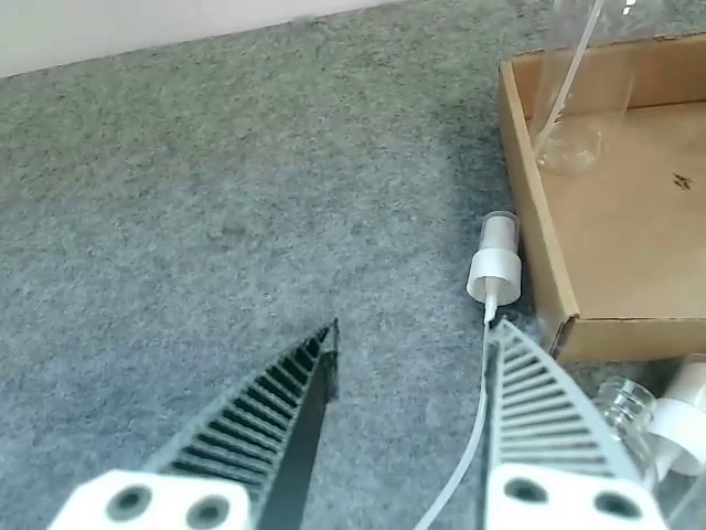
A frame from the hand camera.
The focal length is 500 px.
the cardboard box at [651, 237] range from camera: 23 cm.
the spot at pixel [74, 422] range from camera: 23 cm.
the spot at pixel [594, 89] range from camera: 24 cm.
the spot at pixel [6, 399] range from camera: 24 cm.
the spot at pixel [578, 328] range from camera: 18 cm.
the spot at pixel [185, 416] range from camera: 22 cm.
